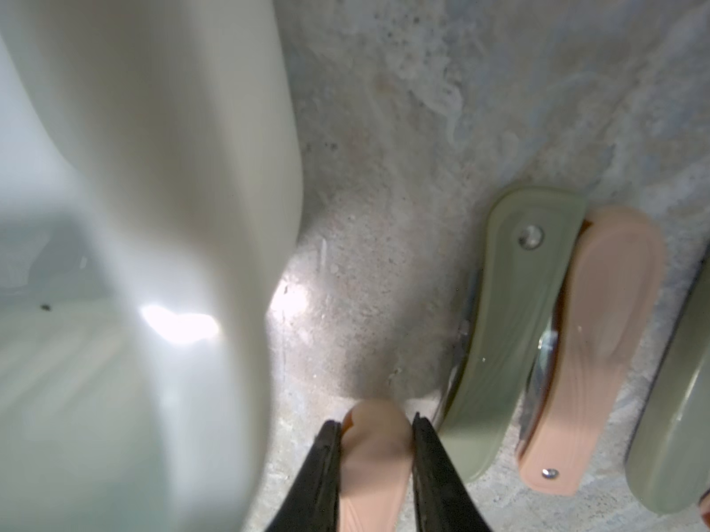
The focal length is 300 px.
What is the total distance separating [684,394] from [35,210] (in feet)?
0.652

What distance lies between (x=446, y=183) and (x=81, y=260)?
0.101 metres

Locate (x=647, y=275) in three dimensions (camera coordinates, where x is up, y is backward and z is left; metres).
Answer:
(-0.002, -0.076, -0.078)

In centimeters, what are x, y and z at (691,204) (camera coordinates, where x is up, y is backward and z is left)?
(1.5, -7.5, -9.0)

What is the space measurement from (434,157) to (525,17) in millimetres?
31

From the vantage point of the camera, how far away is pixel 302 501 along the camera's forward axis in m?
0.064

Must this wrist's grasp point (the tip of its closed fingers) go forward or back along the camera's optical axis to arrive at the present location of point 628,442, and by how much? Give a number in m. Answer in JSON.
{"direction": "forward", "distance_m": 0.019}

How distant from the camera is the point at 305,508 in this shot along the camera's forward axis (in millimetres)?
63

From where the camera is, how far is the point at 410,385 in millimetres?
103

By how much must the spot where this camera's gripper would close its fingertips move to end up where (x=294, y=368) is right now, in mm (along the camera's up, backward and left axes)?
(17, -8, 25)

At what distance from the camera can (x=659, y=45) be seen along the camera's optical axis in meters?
0.062

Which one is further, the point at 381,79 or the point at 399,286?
the point at 399,286

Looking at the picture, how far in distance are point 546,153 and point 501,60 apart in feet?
0.077

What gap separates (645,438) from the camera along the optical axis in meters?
0.106

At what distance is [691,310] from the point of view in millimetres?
87

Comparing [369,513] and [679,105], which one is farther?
[369,513]

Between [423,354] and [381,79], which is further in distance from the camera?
[423,354]

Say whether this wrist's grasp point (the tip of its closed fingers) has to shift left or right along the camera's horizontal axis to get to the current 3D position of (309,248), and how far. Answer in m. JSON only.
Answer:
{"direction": "left", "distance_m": 0.017}

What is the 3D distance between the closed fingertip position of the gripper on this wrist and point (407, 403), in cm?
1.8

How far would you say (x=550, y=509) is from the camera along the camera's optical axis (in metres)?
0.133

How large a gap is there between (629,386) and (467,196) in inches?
3.63

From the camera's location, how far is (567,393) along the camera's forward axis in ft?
0.311

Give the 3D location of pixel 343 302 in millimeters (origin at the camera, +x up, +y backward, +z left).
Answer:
(-10, -92, 3)

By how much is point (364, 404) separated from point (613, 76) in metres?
0.102

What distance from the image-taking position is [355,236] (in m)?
0.083
